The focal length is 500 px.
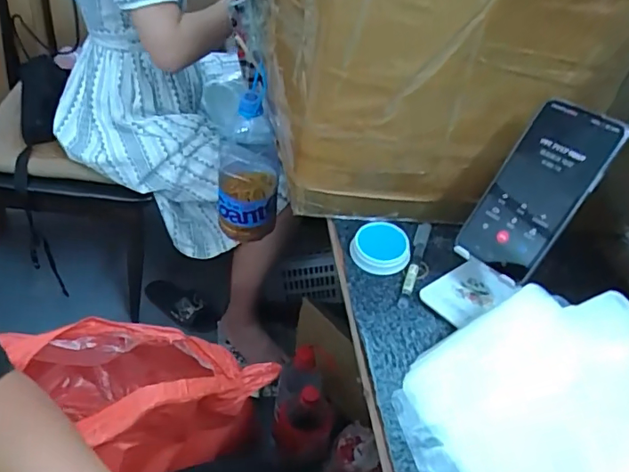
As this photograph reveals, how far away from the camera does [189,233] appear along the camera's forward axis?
104.1 cm

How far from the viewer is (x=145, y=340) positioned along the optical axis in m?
0.595

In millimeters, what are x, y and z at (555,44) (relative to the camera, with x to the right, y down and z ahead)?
(219, -174, 477)

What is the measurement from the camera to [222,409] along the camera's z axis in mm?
623

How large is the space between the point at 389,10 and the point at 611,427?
1.284ft

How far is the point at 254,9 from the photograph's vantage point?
2.081ft

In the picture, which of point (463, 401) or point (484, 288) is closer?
point (463, 401)

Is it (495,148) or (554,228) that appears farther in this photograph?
(495,148)

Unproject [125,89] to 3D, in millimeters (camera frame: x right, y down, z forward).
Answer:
(-379, -294, 985)

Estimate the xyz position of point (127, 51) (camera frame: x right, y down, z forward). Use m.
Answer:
(-0.364, -0.360, 0.954)

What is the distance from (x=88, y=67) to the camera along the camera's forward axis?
982mm

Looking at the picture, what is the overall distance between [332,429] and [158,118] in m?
0.671

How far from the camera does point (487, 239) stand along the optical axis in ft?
1.646

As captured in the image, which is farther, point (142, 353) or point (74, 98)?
point (74, 98)

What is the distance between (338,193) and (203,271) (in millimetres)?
820

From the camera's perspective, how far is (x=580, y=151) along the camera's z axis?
0.460 m

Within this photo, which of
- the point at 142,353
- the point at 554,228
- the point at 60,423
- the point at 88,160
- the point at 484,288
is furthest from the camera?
the point at 88,160

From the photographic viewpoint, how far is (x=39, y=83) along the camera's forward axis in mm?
1152

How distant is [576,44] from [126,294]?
120.0 centimetres

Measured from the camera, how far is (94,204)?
1015mm

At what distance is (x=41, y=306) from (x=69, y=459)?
101.8 centimetres

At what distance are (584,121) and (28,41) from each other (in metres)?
1.206

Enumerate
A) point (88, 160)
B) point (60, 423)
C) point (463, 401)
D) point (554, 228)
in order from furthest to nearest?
1. point (88, 160)
2. point (554, 228)
3. point (463, 401)
4. point (60, 423)
